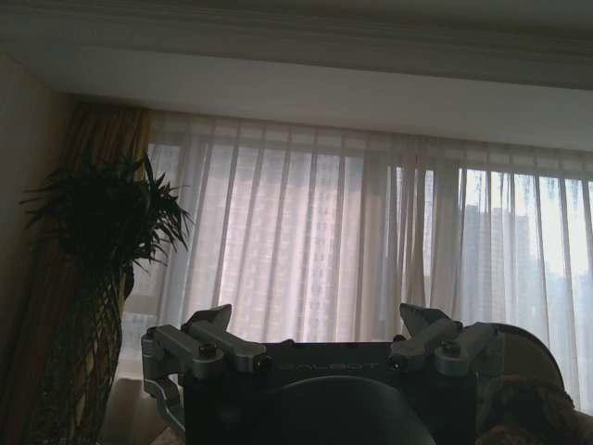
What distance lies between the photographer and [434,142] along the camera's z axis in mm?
2678

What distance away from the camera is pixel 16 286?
2.210 metres

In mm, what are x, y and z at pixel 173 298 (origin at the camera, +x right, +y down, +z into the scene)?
(-827, 481, 2429)

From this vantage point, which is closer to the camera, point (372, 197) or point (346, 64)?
point (346, 64)

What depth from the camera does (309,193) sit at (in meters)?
2.576

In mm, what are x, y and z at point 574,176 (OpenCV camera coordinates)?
(2004, -364, 2630)

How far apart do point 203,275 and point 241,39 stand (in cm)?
146.3

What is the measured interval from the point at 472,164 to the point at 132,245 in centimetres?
232.3

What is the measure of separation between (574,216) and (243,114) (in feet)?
7.966

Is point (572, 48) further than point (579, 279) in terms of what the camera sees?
No

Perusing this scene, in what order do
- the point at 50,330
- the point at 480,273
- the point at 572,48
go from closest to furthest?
the point at 572,48 → the point at 50,330 → the point at 480,273

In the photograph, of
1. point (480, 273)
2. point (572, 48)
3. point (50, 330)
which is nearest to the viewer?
point (572, 48)

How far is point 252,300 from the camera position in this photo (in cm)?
242.6

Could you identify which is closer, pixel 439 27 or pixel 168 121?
pixel 439 27

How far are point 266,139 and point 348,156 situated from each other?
1.993 ft

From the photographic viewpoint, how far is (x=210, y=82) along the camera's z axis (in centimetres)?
207.5

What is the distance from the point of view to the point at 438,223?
2.563 m

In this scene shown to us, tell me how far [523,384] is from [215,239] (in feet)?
6.210

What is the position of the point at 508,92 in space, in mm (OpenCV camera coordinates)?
(1071, -685, 1846)

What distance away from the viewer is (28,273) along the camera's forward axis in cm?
228.8

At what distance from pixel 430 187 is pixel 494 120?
0.621 m

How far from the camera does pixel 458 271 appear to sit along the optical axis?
98.38 inches

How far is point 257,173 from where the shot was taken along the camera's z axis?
2.601 metres
